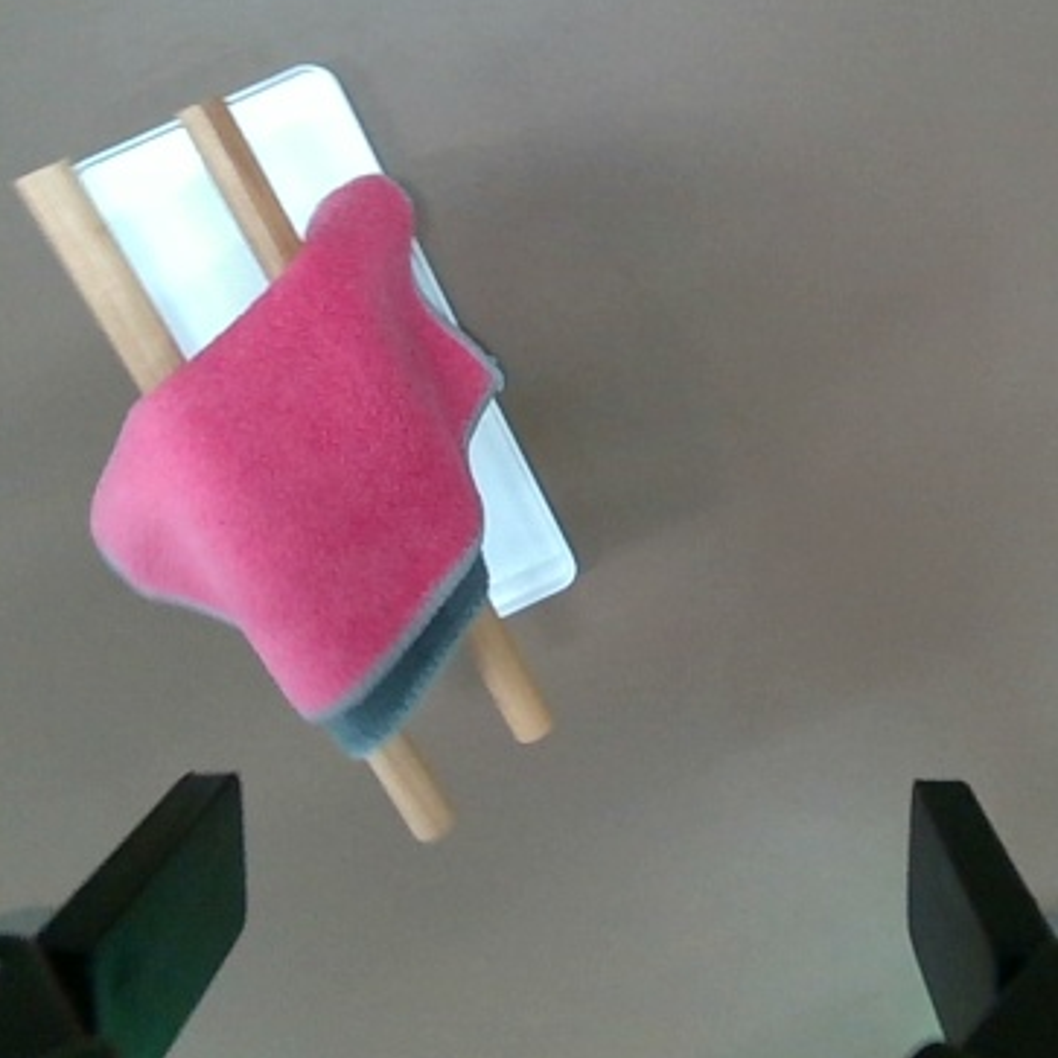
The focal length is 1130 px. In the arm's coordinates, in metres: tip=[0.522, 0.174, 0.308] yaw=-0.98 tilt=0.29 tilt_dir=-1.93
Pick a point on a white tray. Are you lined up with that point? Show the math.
White tray: at (150, 185)
Spot straight below the gripper: (495, 292)
Gap right in the image ≈ -0.126 m
Gap up in the image ≈ 0.049 m
Image right, in the arm's axes = (cos(yaw), sin(yaw)) = (cos(-0.98), sin(-0.98)) = (0.557, -0.830)
Image up, in the arm's axes = (-sin(yaw), cos(yaw)) = (0.830, 0.557)
Move = gap right × image right + gap up × image up = -0.126 × (0.557, -0.830) + 0.049 × (0.830, 0.557) = (-0.030, 0.132) m
Target = tip + move = (0.522, 0.174) + (-0.030, 0.132) = (0.492, 0.306) m
Distance to move = √((-0.030)² + 0.132²) = 0.135 m
Lined up (within 0.02 m)? 0.135 ≥ 0.02, so no
